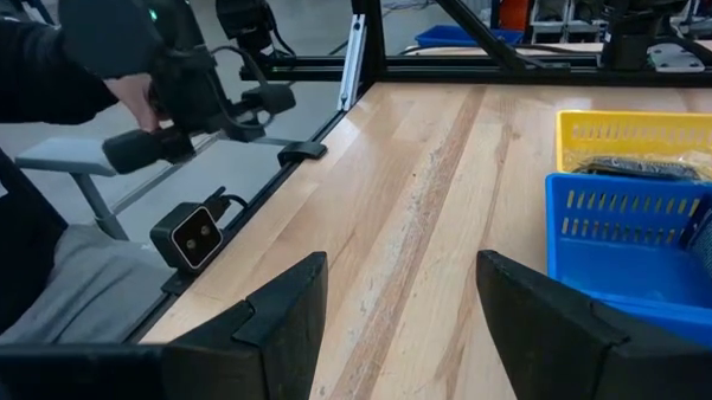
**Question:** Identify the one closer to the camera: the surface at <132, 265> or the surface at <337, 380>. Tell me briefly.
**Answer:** Looks like the surface at <337, 380>.

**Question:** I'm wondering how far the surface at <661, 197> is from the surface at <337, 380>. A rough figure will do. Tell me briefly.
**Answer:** Estimated: 10 inches.

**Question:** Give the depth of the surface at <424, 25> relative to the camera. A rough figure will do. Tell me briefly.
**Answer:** It's roughly 137 inches from the lens.

